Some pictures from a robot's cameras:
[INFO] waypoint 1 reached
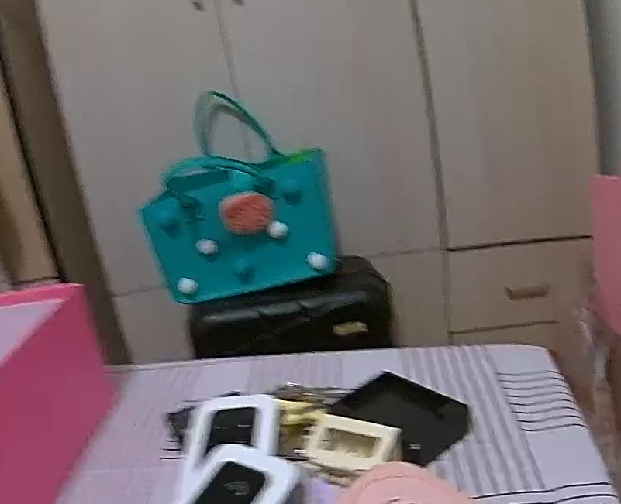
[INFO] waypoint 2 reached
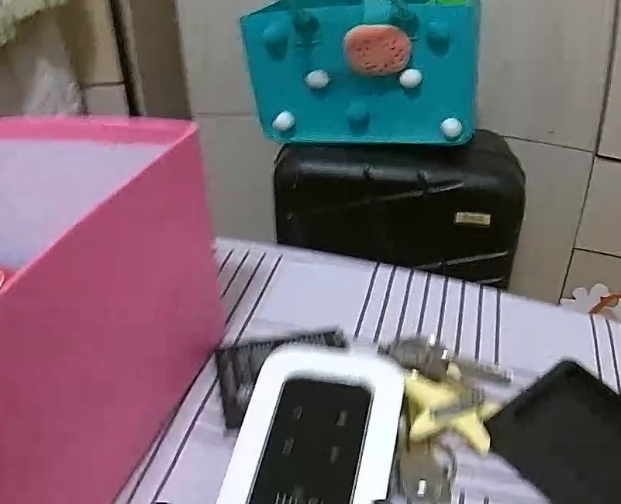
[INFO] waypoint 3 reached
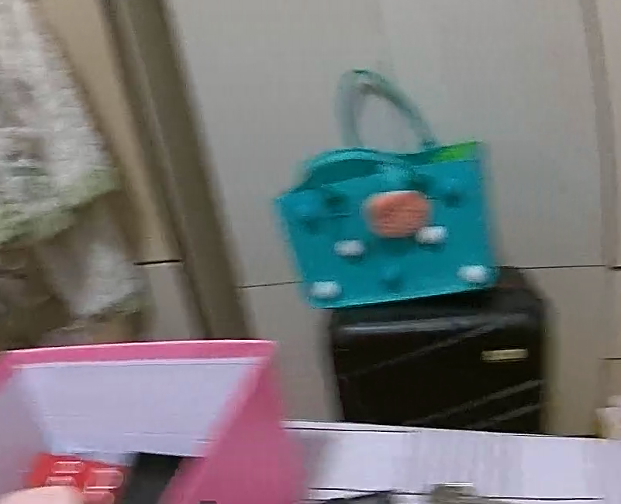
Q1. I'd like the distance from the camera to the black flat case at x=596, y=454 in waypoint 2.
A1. approximately 21.1 centimetres

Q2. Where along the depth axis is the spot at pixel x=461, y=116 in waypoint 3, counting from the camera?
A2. approximately 94.7 centimetres

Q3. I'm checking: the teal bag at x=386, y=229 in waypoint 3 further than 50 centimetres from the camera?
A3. yes

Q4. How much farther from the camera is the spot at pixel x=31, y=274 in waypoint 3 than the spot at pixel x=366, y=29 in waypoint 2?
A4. 65.8 centimetres

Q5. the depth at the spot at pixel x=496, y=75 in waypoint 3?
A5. approximately 90.7 centimetres

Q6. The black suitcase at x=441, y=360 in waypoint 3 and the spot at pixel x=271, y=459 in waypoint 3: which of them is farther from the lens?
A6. the black suitcase at x=441, y=360 in waypoint 3

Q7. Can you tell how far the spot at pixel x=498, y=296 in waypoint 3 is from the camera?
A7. approximately 87.3 centimetres

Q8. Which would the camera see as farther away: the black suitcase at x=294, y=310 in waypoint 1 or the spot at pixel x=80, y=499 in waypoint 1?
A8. the black suitcase at x=294, y=310 in waypoint 1

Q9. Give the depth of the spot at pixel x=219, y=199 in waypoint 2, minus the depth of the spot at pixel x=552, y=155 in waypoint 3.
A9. 19.9 centimetres

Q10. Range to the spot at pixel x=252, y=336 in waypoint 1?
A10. approximately 97.9 centimetres

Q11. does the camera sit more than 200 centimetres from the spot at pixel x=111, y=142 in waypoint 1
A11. no

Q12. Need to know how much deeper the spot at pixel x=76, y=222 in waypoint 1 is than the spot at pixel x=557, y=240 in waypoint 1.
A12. approximately 19.5 centimetres

